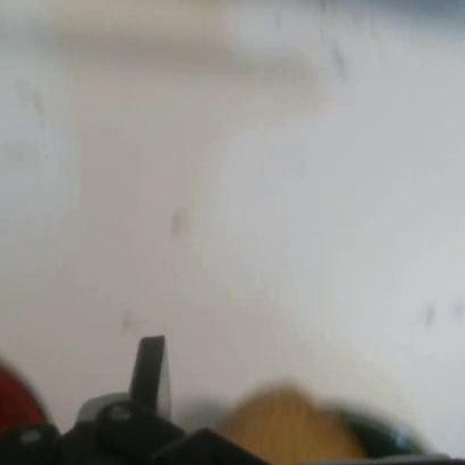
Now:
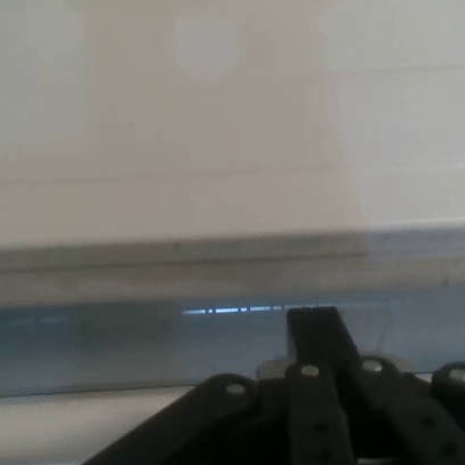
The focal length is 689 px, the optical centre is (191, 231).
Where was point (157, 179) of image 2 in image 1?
out of view
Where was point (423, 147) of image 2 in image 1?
out of view
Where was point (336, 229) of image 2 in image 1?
out of view
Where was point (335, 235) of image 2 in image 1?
out of view
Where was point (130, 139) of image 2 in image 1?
out of view
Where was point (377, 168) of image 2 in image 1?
out of view
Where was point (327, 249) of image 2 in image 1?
out of view
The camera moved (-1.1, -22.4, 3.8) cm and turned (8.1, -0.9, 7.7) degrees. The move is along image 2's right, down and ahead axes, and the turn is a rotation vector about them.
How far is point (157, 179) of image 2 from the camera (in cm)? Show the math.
Match in image 1: out of view, so can't triangulate
Depth by eye ≈ 20.6 cm
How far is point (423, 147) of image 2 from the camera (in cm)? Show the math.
Match in image 1: out of view, so can't triangulate
Depth by eye ≈ 21.1 cm
